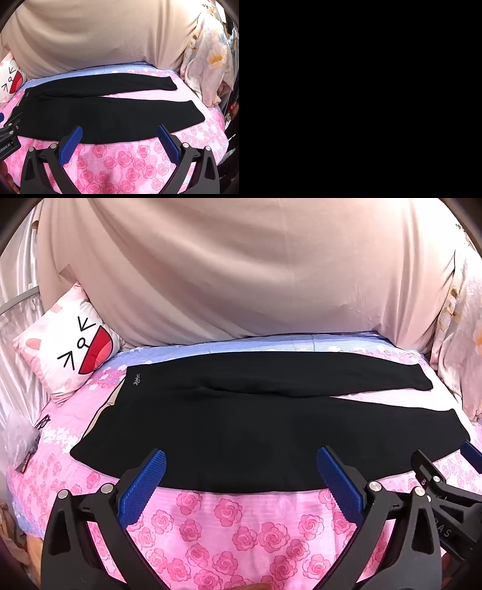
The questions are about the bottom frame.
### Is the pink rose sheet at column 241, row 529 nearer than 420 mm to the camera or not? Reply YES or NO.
YES

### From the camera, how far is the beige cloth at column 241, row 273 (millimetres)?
Around 331 mm.

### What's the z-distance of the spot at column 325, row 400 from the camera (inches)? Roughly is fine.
That's 12 in.

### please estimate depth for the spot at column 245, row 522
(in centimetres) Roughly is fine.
18 cm.

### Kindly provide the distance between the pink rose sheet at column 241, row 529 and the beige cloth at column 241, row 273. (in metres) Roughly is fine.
Roughly 0.44 m.

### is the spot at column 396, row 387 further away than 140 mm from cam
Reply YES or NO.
YES

